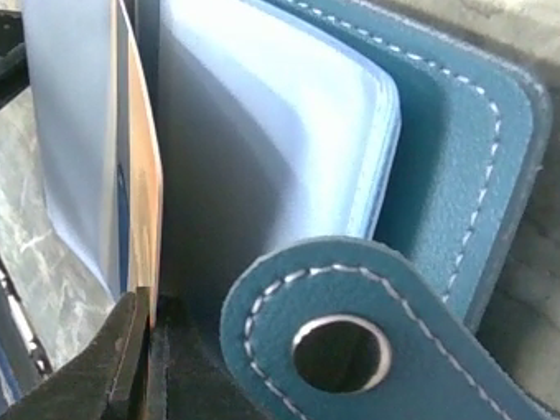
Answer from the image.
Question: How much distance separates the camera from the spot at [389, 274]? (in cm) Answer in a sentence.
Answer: The z-distance from the camera to the spot at [389, 274] is 8.6 cm.

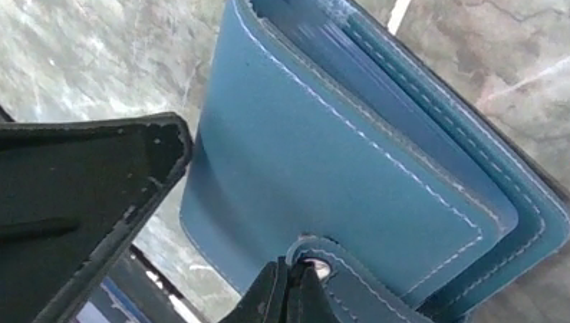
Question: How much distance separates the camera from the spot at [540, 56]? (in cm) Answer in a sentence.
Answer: The z-distance from the camera to the spot at [540, 56] is 10.0 cm.

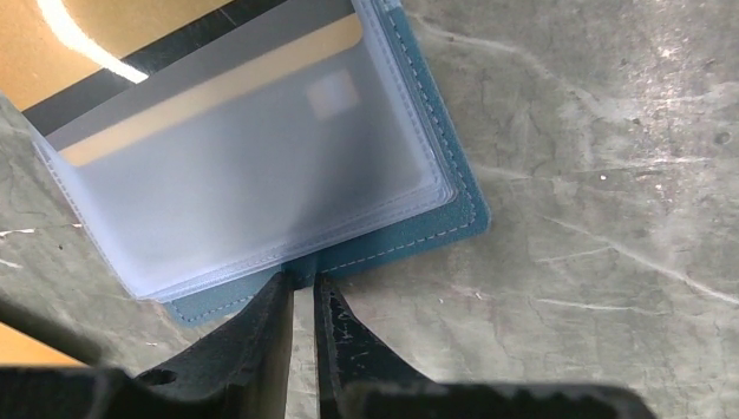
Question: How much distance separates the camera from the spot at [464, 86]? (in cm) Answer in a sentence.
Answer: The z-distance from the camera to the spot at [464, 86] is 12.1 cm.

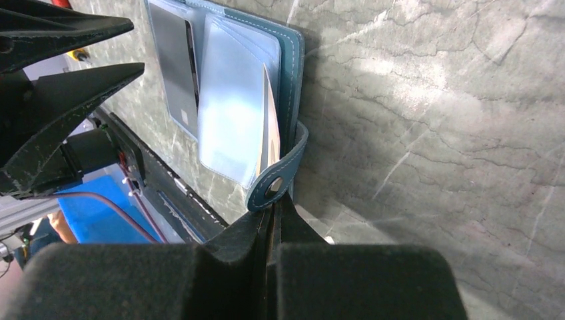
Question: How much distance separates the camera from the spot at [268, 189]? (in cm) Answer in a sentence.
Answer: The z-distance from the camera to the spot at [268, 189] is 11.4 cm.

